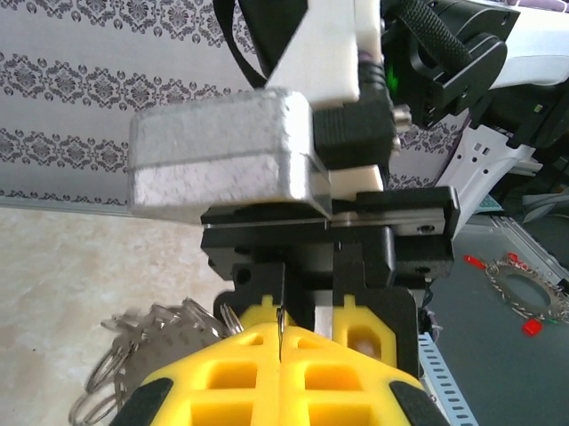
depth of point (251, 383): 73 mm
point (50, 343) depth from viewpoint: 440 mm
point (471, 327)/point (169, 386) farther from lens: Point (471, 327)
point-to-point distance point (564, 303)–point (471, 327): 259 mm
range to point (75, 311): 480 mm
